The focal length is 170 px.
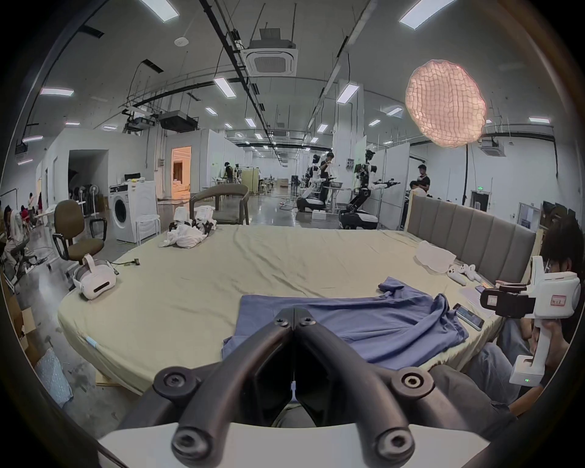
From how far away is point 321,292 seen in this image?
0.541 metres

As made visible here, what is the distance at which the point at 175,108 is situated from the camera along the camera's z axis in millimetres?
4833

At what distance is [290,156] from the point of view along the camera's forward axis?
305.91 inches

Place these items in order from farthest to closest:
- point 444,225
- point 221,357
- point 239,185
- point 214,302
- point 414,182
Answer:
point 414,182
point 239,185
point 444,225
point 214,302
point 221,357

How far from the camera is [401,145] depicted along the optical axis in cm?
260.2

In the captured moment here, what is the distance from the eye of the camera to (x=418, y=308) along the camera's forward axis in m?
0.425

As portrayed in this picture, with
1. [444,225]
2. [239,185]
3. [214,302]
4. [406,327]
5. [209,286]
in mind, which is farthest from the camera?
[239,185]

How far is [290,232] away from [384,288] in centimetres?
74.8

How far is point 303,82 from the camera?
5.038m

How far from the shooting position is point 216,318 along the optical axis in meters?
0.390

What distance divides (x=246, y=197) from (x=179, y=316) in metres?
1.396

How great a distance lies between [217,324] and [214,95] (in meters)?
8.403

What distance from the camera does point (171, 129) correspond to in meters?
5.269

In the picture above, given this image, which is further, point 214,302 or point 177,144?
point 177,144

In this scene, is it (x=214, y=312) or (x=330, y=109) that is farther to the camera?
(x=330, y=109)

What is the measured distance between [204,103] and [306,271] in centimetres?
871.1

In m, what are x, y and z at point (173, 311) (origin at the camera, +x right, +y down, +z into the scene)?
(-0.334, 0.217, 0.376)

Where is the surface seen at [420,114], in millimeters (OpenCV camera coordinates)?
(1225, -1156, 1089)

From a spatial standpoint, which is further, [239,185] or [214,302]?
[239,185]

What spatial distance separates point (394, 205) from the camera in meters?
3.025

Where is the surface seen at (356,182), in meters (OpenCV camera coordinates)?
(1.221, -0.990, 3.052)

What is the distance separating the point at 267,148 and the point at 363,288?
326.11 inches

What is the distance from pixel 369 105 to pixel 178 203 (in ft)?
28.612
